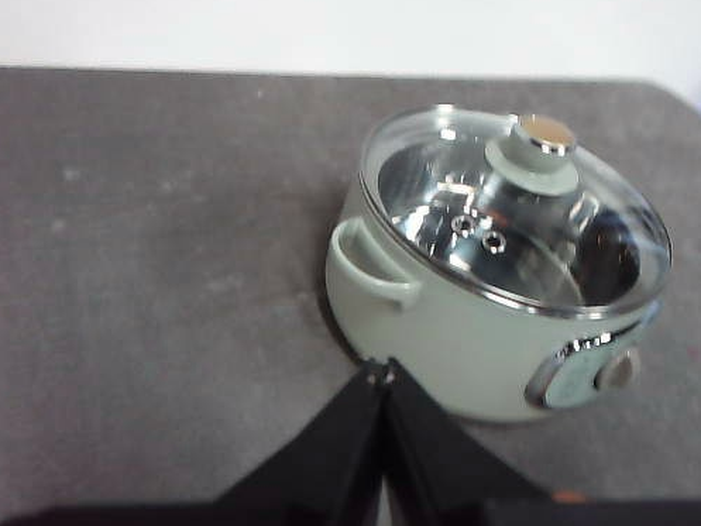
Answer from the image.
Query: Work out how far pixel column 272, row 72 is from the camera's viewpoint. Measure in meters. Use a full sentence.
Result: The depth of pixel column 272, row 72 is 0.808 m.
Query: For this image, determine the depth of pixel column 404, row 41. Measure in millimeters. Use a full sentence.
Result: The estimated depth of pixel column 404, row 41 from the camera is 858 mm.
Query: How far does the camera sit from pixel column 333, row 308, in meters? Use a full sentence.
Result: Pixel column 333, row 308 lies at roughly 0.491 m from the camera.
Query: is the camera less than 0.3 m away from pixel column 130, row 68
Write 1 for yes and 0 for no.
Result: 0
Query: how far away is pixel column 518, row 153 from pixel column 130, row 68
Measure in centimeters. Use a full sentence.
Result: The straight-line distance between pixel column 130, row 68 and pixel column 518, row 153 is 50.4 cm.
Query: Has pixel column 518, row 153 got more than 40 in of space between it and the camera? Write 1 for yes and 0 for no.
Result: 0
